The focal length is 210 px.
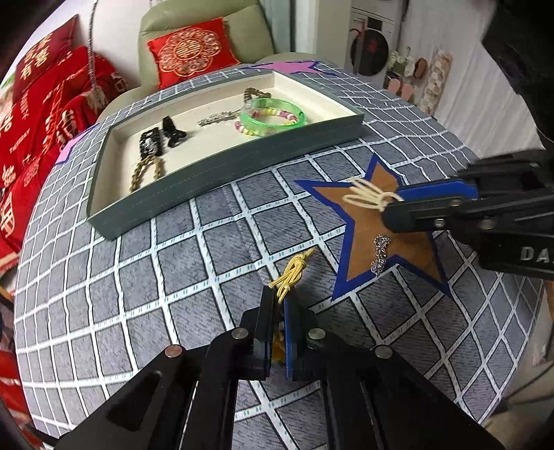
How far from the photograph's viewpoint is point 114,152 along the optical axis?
209 millimetres

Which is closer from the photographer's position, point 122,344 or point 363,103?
point 122,344

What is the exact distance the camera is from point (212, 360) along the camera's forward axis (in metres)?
0.061

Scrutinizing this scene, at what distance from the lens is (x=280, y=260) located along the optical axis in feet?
0.462

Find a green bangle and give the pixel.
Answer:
(274, 116)

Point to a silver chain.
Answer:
(215, 118)

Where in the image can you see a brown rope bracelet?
(145, 173)

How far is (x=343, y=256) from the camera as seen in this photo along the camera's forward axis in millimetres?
143

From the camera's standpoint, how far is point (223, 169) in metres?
0.165

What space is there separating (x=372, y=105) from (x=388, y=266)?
29.3 centimetres

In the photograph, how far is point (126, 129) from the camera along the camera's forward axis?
0.764 ft

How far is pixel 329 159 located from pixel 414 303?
0.494ft

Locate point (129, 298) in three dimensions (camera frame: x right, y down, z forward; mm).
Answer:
(-110, 45, 124)

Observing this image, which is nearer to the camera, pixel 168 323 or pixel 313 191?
pixel 168 323

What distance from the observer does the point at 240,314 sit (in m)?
0.122

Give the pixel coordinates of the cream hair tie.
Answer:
(367, 197)

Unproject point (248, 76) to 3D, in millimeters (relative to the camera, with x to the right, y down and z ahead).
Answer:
(-52, -263, 276)

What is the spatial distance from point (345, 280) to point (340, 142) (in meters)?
0.156

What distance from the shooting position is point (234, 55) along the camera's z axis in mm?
794

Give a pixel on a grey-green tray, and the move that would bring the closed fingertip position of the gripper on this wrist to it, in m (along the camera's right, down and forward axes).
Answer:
(225, 173), offset (-0.045, -0.088, 0.040)

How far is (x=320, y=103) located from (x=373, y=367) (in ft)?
0.961

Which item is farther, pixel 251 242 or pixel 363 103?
pixel 363 103

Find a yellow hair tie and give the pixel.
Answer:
(293, 273)
